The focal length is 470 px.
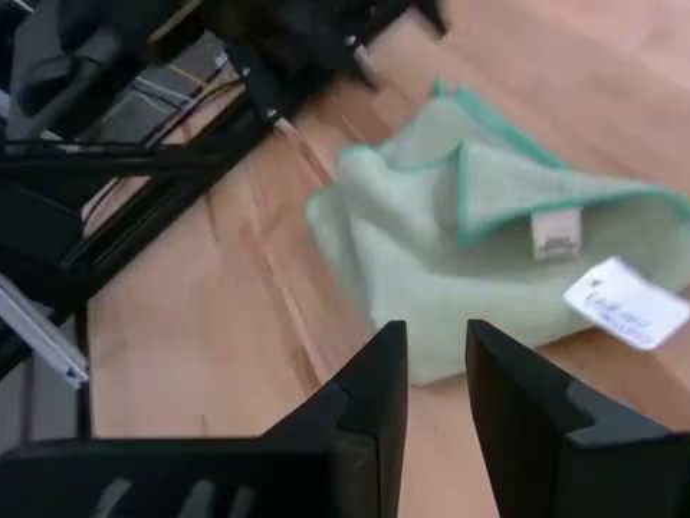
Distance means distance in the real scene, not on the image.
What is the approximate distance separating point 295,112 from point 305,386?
28.9 centimetres

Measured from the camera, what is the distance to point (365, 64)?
0.465 meters

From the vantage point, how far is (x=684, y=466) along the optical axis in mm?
34

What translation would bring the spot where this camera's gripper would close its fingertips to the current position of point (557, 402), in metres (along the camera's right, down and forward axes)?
(0.008, 0.002, -0.044)

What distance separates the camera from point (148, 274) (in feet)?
1.690

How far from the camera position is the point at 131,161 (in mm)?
473

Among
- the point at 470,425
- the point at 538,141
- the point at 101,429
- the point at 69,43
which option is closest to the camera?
the point at 470,425

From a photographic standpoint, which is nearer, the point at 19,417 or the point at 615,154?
the point at 615,154

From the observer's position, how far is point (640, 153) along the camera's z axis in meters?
0.269

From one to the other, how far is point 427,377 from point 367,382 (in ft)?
0.708

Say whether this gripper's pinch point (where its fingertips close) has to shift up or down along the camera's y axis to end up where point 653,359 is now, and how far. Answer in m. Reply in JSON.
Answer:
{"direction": "down", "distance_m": 0.032}

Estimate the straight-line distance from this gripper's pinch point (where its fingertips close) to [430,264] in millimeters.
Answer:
182

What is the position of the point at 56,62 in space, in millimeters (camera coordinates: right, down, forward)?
(-433, -297, 753)

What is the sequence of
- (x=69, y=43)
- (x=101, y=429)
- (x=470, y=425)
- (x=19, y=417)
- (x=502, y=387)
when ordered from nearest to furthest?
1. (x=502, y=387)
2. (x=470, y=425)
3. (x=101, y=429)
4. (x=19, y=417)
5. (x=69, y=43)

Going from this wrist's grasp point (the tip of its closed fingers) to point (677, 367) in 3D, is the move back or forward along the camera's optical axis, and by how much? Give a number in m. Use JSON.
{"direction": "forward", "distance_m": 0.105}

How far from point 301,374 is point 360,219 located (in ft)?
0.393

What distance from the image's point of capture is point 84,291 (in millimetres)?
550

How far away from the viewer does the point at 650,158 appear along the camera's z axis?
0.264 metres

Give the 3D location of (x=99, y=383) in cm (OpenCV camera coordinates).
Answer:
(-23.5, 12.0, 47.6)

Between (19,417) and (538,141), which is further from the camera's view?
(19,417)

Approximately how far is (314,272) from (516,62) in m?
0.233

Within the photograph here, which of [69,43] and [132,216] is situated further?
[69,43]

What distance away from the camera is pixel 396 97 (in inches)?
16.50

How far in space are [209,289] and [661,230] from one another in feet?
1.199

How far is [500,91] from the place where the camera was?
35.3cm

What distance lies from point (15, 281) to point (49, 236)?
7.4 cm

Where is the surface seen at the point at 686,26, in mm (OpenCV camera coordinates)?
(229, -156, 287)
